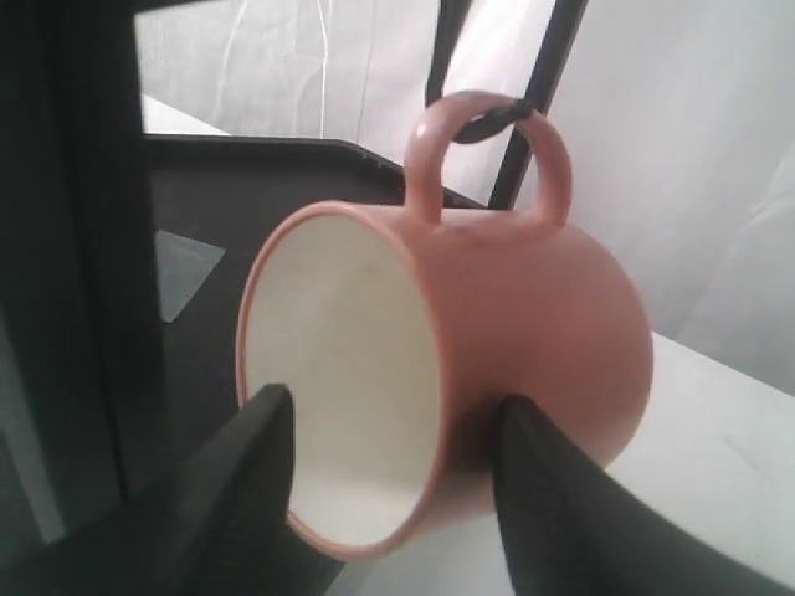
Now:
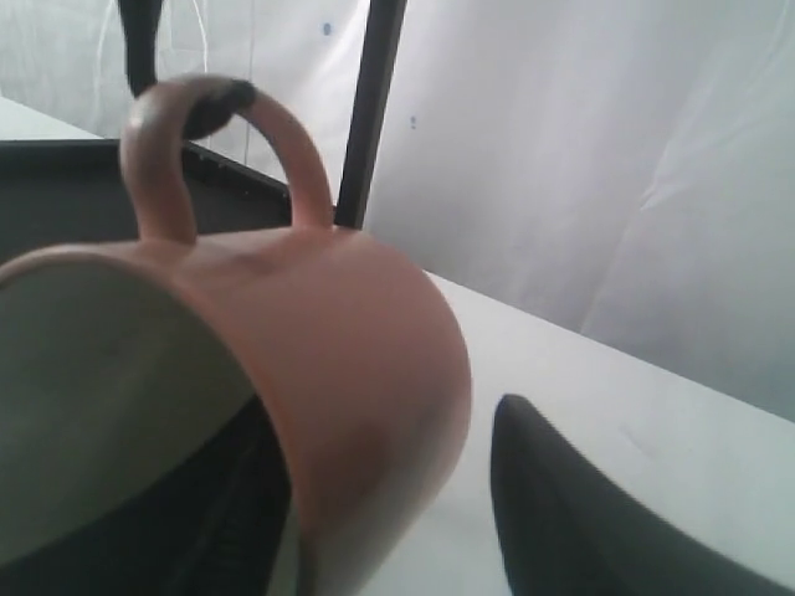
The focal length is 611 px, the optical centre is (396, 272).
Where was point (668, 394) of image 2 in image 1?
[771, 407]
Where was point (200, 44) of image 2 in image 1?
[321, 51]
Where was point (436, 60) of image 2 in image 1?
hidden
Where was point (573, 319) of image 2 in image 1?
[669, 330]
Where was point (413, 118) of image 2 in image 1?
hidden
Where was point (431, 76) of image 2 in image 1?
hidden
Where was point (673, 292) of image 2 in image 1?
[778, 308]
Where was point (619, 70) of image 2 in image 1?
[737, 86]
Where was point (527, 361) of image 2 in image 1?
hidden
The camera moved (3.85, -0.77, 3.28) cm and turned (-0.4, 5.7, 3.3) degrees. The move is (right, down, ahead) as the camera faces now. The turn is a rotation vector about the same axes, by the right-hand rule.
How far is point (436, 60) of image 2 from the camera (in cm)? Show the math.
Same point in image 1: hidden, so can't triangulate
Depth by eye: about 53.6 cm
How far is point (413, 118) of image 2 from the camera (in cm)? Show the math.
Same point in image 1: hidden, so can't triangulate
Depth by eye: about 57.2 cm
